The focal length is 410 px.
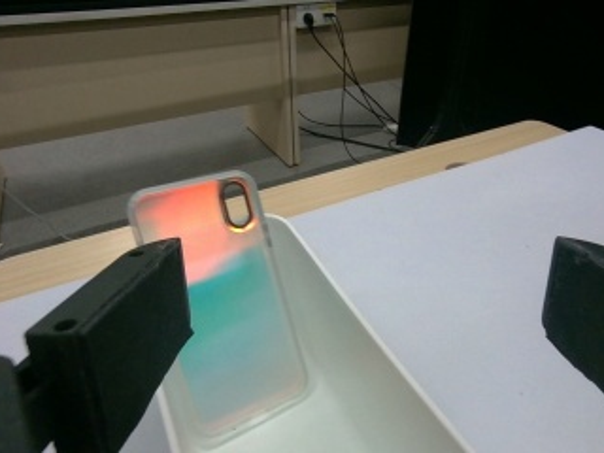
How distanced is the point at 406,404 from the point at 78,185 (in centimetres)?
203.4

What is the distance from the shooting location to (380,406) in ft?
0.639

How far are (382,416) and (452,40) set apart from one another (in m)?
1.457

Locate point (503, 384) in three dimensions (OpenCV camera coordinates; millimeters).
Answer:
(136, 107, 265)

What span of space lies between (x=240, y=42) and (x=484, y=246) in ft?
4.676

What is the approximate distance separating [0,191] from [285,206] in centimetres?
184.6

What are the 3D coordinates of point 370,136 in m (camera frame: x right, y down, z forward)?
(0.364, -0.469, 2.125)

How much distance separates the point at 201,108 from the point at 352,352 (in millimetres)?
1595

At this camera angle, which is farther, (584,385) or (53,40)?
(53,40)

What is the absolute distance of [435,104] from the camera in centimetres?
152.5

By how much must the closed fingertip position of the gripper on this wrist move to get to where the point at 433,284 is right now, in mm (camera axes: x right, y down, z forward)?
(95, 42, 233)

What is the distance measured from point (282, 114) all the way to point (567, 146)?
1.406 m

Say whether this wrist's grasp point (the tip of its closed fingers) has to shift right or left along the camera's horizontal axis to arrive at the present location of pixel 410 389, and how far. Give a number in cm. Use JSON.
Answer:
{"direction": "right", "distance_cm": 2.5}

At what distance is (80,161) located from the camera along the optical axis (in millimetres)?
2095

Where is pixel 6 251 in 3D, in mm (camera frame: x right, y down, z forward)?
(-1042, 91, 1527)

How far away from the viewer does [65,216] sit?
1.708m

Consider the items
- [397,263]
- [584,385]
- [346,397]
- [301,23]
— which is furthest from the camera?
[301,23]

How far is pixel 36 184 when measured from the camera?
75.80 inches

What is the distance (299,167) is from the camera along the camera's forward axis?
190.3 cm

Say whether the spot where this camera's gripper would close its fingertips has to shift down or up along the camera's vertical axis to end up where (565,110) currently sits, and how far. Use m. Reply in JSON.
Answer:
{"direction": "up", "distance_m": 0.348}

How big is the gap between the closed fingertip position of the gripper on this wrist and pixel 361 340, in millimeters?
93

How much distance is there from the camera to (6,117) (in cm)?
144.1

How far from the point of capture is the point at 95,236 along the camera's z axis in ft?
1.500

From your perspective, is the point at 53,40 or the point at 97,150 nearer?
the point at 53,40

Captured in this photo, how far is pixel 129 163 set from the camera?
6.722 feet

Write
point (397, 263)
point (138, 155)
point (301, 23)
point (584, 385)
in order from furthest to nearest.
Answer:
point (138, 155), point (301, 23), point (397, 263), point (584, 385)

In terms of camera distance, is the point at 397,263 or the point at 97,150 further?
the point at 97,150
